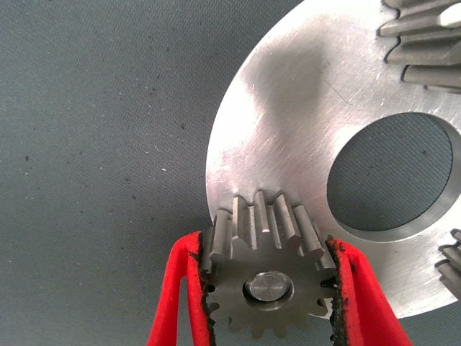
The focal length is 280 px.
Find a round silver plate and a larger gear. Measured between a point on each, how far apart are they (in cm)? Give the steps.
Round silver plate: pixel (315, 82), depth ≈ 9.0 cm
Larger gear: pixel (268, 263), depth ≈ 8.1 cm
Offset across the image ≈ 5.7 cm
Depth offset = 9.0 - 8.1 = 0.9 cm
Total distance = sqrt(offset across the image^2 + depth offset^2) = sqrt(5.7^2 + 0.9^2) = 5.8 cm
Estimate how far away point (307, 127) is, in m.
0.096
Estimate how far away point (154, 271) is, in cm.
12.6
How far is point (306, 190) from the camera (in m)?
0.102
